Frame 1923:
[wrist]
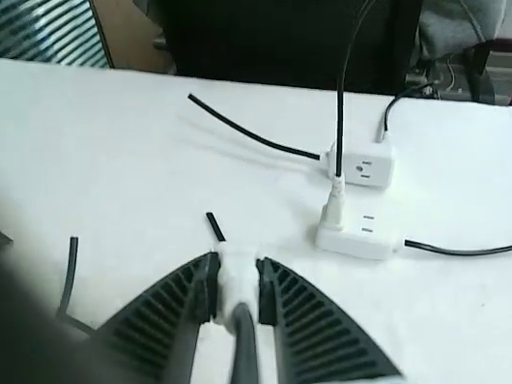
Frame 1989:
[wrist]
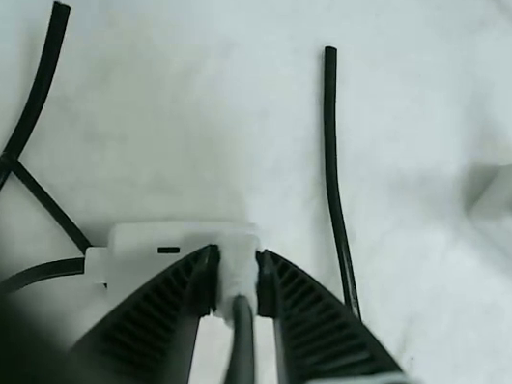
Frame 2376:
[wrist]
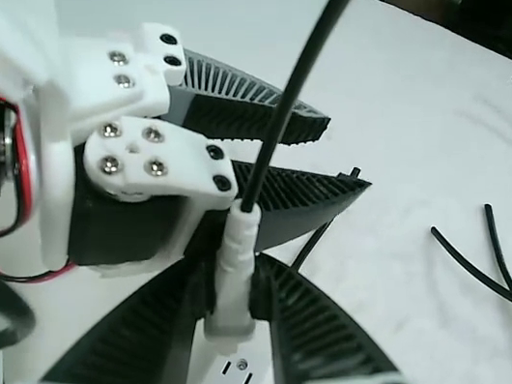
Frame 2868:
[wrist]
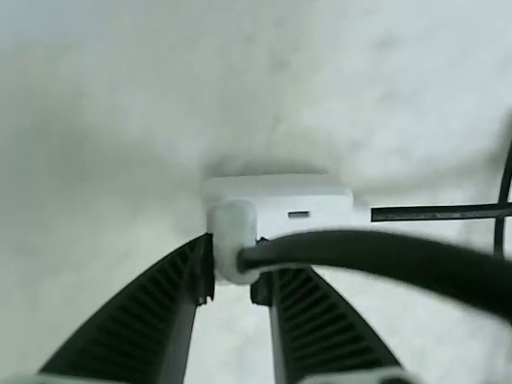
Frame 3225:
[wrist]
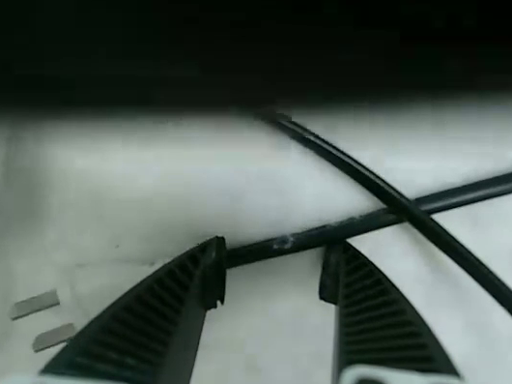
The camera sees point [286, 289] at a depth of 13.0 cm.
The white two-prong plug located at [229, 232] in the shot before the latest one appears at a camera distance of 12.5 cm.
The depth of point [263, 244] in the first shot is 30.0 cm.
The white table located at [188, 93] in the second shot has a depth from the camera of 15.7 cm.
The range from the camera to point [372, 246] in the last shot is 12.6 cm.
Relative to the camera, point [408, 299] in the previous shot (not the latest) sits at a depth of 17.8 cm.
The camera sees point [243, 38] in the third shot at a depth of 45.1 cm.
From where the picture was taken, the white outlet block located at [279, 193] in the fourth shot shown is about 14.3 cm away.
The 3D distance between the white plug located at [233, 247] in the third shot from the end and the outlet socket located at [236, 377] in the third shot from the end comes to 13.2 cm.
